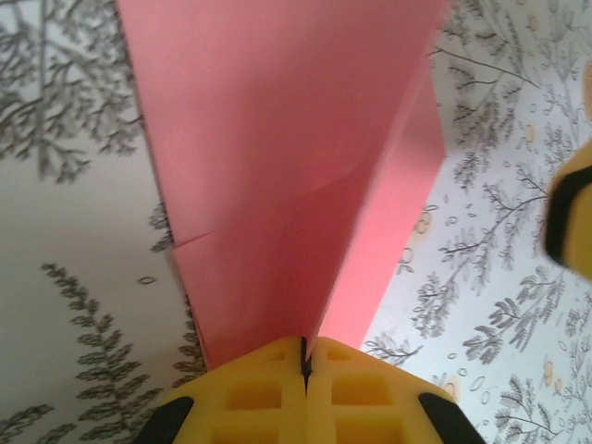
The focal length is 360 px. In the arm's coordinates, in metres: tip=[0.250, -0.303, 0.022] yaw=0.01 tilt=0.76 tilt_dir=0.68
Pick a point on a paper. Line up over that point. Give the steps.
Paper: pixel (277, 166)
Going straight down, the gripper lands at: (289, 346)
Offset right in the picture: about -0.005 m
Offset up in the picture: about 0.049 m
Picture right, in the arm's axes = (cos(yaw), sin(yaw)) = (cos(0.01), sin(0.01)) = (1.000, 0.010)
Picture up, in the arm's axes = (-sin(yaw), cos(yaw)) = (-0.010, 1.000)
Move = offset right * picture right + offset up * picture up = -0.005 * (1.000, 0.010) + 0.049 * (-0.010, 1.000) = (-0.005, 0.049) m
Target = tip + move = (0.250, -0.303) + (-0.005, 0.049) = (0.245, -0.254) m
Length of the move = sqrt((-0.005)^2 + 0.049^2) = 0.049 m
Lined up before moving (within 0.02 m)? 0.049 >= 0.02, so no
